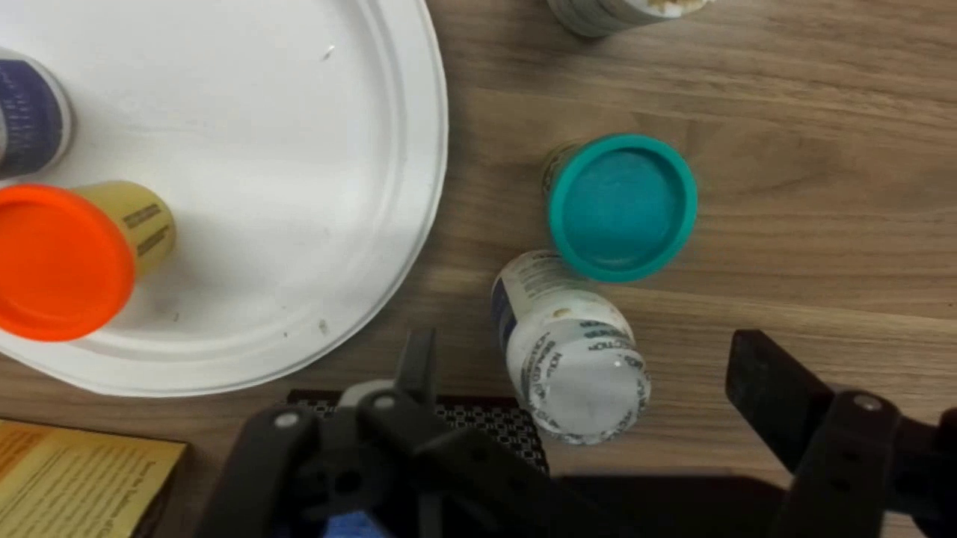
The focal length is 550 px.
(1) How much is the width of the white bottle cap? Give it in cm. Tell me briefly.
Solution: About 4.0 centimetres, judging by the image.
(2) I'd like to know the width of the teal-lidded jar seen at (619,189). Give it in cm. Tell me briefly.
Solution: Roughly 5.2 centimetres.
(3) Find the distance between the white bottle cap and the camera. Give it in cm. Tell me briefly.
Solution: Approximately 16.8 centimetres.
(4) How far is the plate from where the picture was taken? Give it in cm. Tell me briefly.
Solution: Around 21.4 centimetres.
